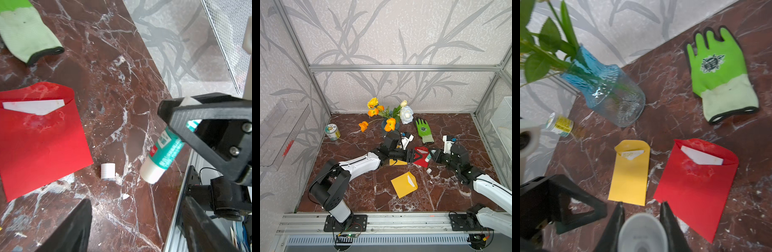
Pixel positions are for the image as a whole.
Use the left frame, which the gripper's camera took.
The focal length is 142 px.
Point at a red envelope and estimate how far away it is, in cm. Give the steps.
Position in the image: (38, 141)
Opposite edges: (24, 87), (50, 182)
Apparent size = √((50 - 24)² + (182 - 87)²) = 98 px
Actual size ≈ 11.7 cm
Depth = focal length × actual size / apparent size = 142 × 11.7 / 98 = 17.0 cm
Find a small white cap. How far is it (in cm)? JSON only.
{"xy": [108, 171], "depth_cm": 23.4}
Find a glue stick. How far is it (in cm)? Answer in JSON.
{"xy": [163, 151], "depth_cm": 13.1}
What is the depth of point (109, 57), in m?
0.350
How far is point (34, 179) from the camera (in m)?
0.176
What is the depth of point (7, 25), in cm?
19.1
